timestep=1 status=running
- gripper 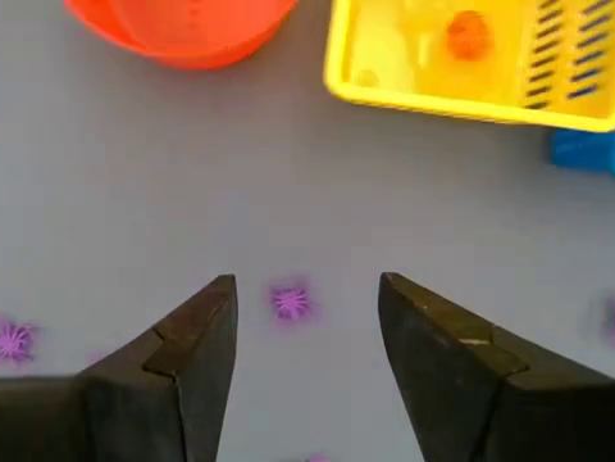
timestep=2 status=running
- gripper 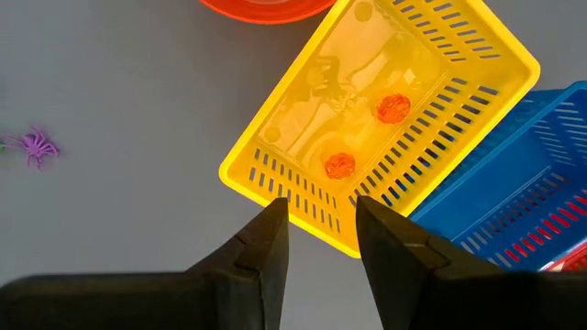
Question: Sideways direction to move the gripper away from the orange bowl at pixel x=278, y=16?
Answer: Right.

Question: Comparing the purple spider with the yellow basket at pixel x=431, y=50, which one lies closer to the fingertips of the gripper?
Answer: The yellow basket.

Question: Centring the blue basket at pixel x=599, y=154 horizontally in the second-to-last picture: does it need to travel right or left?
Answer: Left.

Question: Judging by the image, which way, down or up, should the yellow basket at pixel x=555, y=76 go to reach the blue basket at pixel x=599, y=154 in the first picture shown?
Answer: Down.

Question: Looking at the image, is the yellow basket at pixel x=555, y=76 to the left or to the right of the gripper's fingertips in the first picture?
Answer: Right.

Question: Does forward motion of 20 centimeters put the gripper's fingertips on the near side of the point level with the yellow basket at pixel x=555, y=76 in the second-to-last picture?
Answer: Nope.

